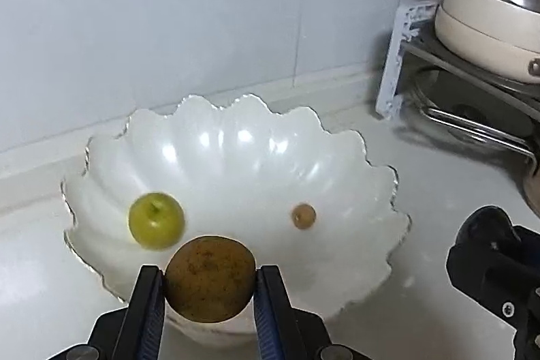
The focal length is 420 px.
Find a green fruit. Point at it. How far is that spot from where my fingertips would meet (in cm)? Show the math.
Where the fingertips would meet: pixel (208, 279), depth: about 13.1 cm
Green fruit: pixel (156, 219), depth: about 33.7 cm
Forward = object depth - fingertip depth = 33.7 - 13.1 = 20.6 cm
Right of the fingertips: about -4.2 cm
Down from the fingertips: about 0.5 cm
Straight-line distance = sqrt(forward^2 + right^2 + down^2) = sqrt(20.6^2 + (-4.2)^2 + 0.5^2) = 21.0 cm
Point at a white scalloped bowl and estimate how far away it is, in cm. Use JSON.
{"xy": [355, 178], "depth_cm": 38.2}
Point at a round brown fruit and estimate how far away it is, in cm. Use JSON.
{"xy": [210, 280], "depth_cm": 11.1}
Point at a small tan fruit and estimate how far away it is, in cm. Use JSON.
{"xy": [304, 215], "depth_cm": 37.5}
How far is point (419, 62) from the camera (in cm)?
54.1
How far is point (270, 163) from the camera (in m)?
0.438
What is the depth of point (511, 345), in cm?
27.4
